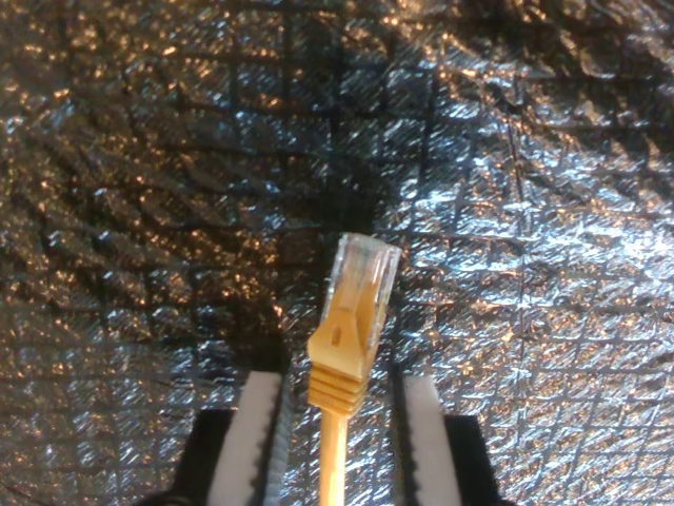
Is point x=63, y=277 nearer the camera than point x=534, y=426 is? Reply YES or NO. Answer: YES.
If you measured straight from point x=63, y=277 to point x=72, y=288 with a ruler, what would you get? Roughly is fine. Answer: 3 mm.
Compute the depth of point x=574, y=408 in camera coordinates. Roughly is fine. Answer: 164 mm.
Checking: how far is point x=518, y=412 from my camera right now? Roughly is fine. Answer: 163 mm.
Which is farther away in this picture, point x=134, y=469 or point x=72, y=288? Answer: Point x=134, y=469.
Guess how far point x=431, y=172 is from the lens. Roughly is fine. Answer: 130 mm.
